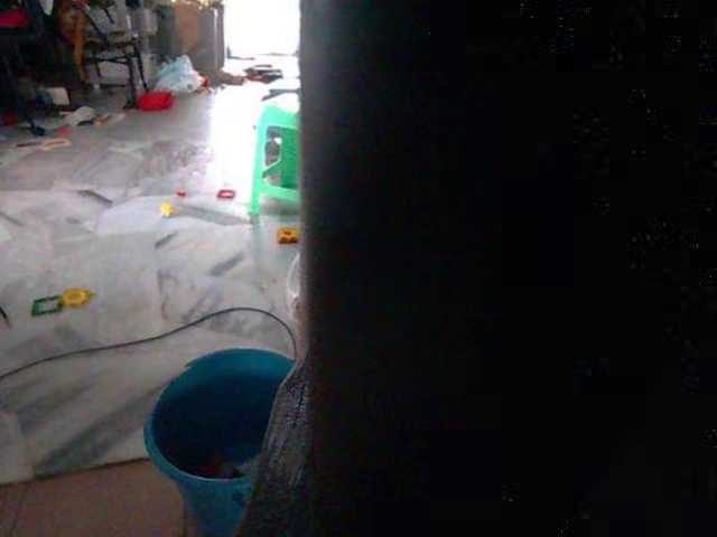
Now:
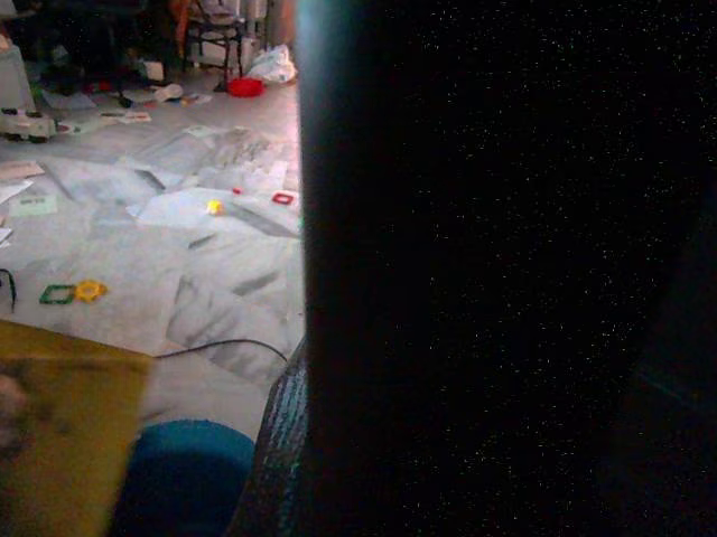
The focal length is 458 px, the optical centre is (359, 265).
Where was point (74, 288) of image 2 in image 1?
[60, 297]
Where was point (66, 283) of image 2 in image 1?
[50, 295]
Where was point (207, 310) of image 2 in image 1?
[192, 292]
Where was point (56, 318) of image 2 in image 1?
[54, 324]
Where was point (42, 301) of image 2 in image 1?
[34, 314]
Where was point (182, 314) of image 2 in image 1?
[170, 300]
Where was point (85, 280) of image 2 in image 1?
[68, 289]
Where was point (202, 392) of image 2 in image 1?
[211, 353]
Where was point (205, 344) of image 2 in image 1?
[200, 318]
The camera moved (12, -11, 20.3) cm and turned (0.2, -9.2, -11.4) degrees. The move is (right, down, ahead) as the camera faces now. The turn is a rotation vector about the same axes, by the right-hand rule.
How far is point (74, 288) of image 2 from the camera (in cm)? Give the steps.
In image 1: (60, 297)
Lens distortion: small
With the camera's turn undone = (60, 297) rotated by (-0.2, 9.2, 11.4) degrees = (155, 248)
Shift in x = 155 - 74 = 81 px
Pixels from centre = 155 - 359 = -204 px
Depth = (focal length * move right - pixels from centre * move ahead) / shift = (458 * 12 - (-204) * 20.3) / 81 = (5496 - (-4141.2)) / 81 = 9637.2 / 81 = 119.0 cm
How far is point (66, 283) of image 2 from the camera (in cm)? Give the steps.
In image 1: (50, 295)
Lens distortion: small
With the camera's turn undone = (50, 295) rotated by (-0.2, 9.2, 11.4) degrees = (147, 244)
Shift in x = 147 - 66 = 81 px
Pixels from centre = 147 - 359 = -212 px
Depth = (focal length * move right - pixels from centre * move ahead) / shift = (458 * 12 - (-212) * 20.3) / 81 = (5496 - (-4303.6)) / 81 = 9799.6 / 81 = 121.0 cm
